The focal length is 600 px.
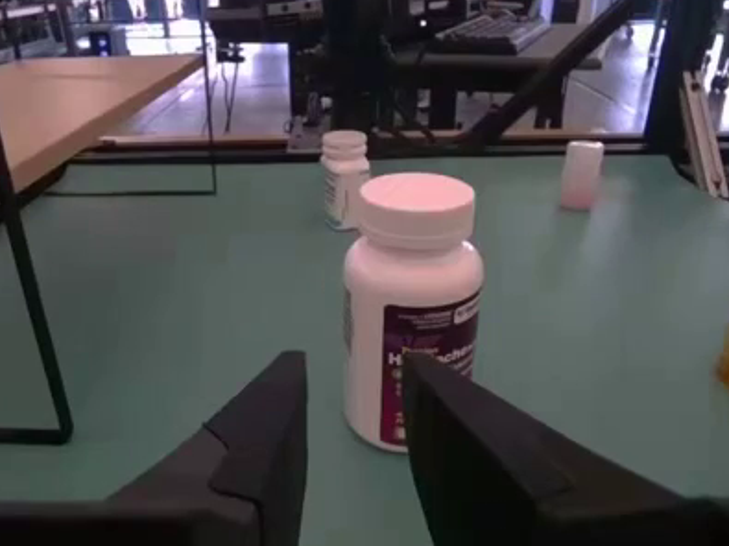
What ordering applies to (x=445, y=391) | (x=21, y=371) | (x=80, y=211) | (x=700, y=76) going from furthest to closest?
1. (x=700, y=76)
2. (x=80, y=211)
3. (x=21, y=371)
4. (x=445, y=391)

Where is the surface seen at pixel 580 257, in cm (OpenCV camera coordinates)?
(18.4, -1.3, 53.6)

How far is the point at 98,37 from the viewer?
330.0cm

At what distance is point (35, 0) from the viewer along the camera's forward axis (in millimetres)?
3222

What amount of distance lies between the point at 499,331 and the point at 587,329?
0.202 feet

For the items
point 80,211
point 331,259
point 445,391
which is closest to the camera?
point 445,391

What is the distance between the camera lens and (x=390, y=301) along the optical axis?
0.884ft

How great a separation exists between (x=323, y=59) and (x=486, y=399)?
2.126 feet

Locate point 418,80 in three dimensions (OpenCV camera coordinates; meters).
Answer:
(0.099, -0.367, 1.156)

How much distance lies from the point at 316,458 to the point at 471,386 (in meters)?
0.240

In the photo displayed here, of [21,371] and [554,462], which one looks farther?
[21,371]

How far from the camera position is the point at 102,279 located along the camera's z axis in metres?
0.483

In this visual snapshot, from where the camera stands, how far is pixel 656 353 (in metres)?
0.406

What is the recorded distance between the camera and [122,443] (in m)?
0.314

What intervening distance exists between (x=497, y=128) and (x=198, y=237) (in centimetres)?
40.5

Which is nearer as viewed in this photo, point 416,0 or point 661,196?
point 416,0

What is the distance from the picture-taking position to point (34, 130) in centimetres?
32.9

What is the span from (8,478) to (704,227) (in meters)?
0.604

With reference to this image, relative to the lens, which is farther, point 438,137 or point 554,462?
point 438,137

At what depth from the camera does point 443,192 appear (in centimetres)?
27.8

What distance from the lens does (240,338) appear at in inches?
16.17

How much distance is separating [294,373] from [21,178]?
240mm

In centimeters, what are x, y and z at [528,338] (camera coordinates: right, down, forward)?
(11.0, 4.5, 42.0)
